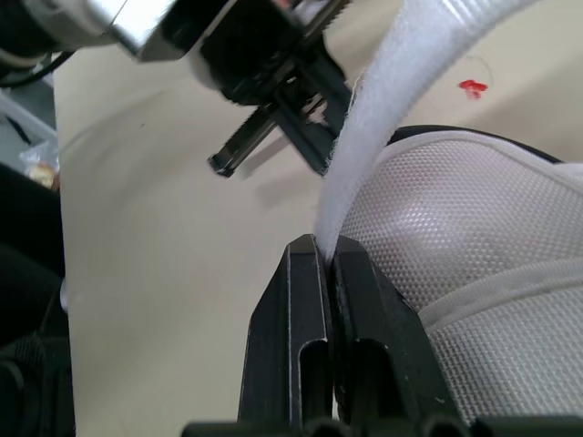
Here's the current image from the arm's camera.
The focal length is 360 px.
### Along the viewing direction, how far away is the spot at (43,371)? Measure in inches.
10.1 inches

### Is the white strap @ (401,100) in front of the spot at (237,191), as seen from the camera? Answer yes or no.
yes

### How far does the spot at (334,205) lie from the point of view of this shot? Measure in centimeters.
9.0 centimeters

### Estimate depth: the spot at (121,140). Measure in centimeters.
27.0 centimeters

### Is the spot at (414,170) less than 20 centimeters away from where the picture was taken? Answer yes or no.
yes

